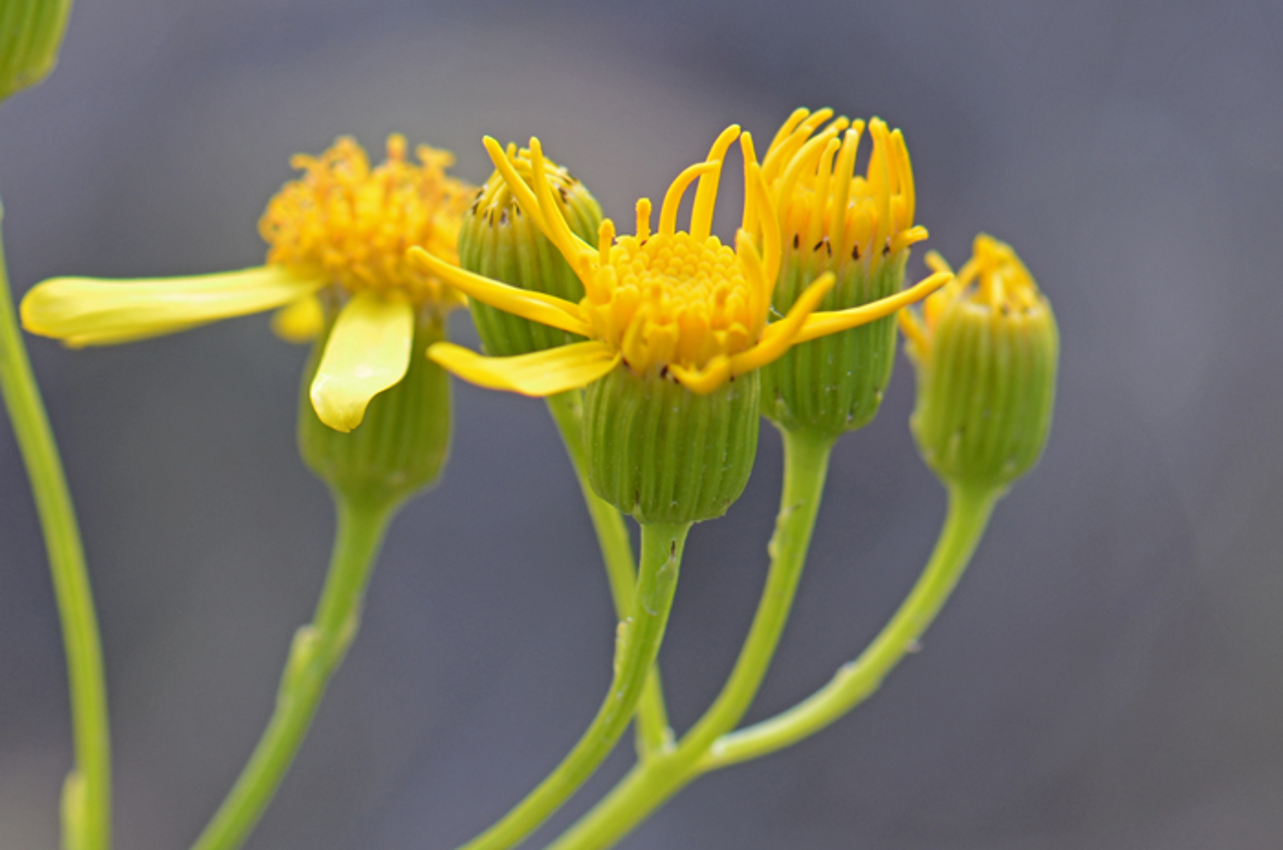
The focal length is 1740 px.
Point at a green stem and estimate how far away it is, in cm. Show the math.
Pixel: (614, 563)
Endpoints: (567, 394), (662, 750)
Size in the image = √((662 - 567)² + (750 - 394)²) = 368 px
Actual size ≈ 1.6 cm
Depth = focal length × actual size / size in the image = 1740 × 1.6 / 368 = 7.6 cm
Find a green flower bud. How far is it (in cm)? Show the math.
Pixel: (855, 261)
Endpoints: (825, 433), (858, 121)
Size in the image = √((858 - 825)² + (433 - 121)²) = 314 px
Actual size ≈ 1.2 cm
Depth = focal length × actual size / size in the image = 1740 × 1.2 / 314 = 6.6 cm
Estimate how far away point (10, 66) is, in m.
0.074
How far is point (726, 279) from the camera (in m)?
0.063
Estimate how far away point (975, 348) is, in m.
0.081
